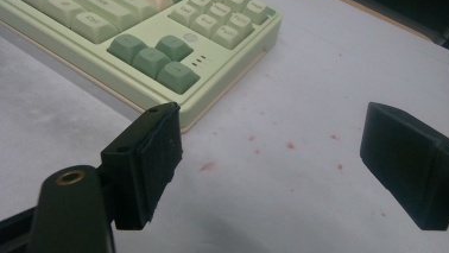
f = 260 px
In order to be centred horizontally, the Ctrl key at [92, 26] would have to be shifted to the right.
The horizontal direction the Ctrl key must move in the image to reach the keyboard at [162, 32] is right.
